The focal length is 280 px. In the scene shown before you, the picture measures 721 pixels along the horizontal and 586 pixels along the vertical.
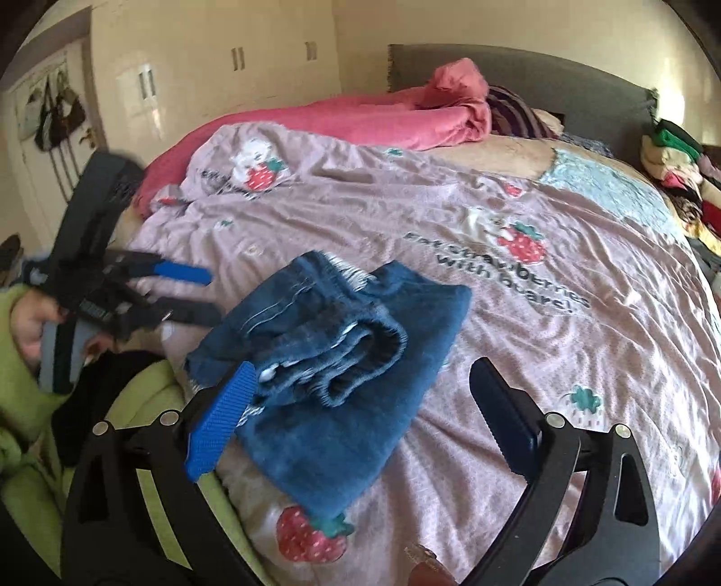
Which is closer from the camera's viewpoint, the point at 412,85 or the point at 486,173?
the point at 486,173

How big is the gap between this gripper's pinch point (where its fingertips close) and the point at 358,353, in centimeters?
8.0

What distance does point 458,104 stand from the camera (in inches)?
36.60

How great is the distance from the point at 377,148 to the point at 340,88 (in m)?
2.500

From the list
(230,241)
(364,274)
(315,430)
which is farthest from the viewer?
(230,241)

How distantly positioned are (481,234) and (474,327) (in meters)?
0.176

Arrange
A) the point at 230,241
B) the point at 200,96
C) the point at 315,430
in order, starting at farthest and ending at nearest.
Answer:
the point at 200,96 > the point at 230,241 > the point at 315,430

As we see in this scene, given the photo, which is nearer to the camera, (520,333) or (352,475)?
(352,475)

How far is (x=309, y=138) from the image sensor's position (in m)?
0.600

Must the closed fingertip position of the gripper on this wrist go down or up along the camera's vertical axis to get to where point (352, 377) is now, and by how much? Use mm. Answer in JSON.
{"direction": "down", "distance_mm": 29}

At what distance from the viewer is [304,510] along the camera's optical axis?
0.489 ft

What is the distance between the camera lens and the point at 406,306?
25.2 cm

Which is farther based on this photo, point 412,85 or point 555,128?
point 412,85

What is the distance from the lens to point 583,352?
20.7 cm

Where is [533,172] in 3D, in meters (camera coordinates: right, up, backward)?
(0.506, 0.335, -0.643)

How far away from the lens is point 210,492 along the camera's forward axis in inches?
6.47

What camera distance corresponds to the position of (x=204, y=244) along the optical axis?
1.347 ft

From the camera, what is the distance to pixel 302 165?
0.602 meters

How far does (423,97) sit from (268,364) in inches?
53.64

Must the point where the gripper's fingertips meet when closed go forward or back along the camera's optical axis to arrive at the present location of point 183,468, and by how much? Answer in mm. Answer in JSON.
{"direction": "back", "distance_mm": 82}

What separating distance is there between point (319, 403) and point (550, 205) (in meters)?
0.557

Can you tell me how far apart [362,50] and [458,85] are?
1.823m

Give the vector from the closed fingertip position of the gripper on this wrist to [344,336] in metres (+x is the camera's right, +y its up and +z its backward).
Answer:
(-0.012, 0.002, -0.067)

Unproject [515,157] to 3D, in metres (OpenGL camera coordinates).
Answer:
(0.532, 0.444, -0.766)

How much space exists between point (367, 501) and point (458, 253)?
29.5 cm

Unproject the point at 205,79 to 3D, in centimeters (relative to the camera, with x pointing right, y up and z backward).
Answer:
(-122.1, 164.5, -146.0)

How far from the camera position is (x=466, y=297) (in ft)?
0.811
